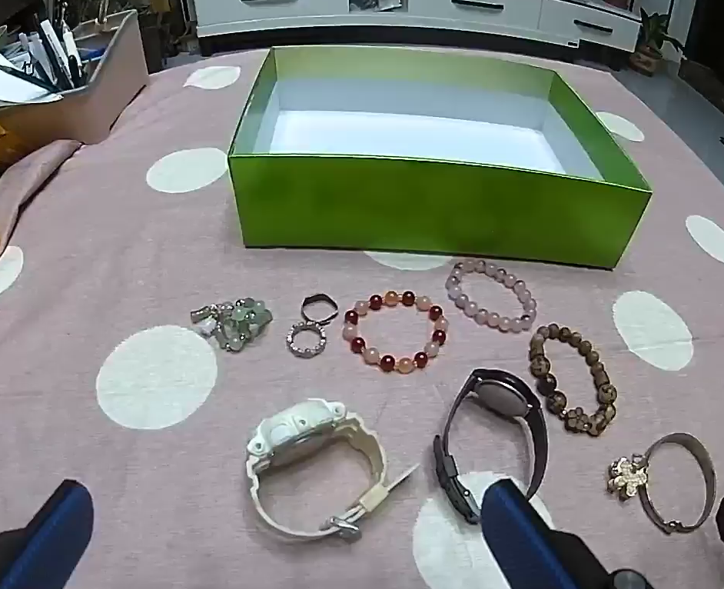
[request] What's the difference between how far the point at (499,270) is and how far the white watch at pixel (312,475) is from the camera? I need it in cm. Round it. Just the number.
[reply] 9
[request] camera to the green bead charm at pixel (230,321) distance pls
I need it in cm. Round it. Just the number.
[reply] 26
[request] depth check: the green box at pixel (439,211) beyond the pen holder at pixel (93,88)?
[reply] No.
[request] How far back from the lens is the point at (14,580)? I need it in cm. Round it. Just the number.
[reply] 5
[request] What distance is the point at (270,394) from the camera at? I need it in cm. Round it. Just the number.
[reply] 24
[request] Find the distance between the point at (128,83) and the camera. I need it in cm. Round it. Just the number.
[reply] 46
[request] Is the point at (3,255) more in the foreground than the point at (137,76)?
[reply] Yes.
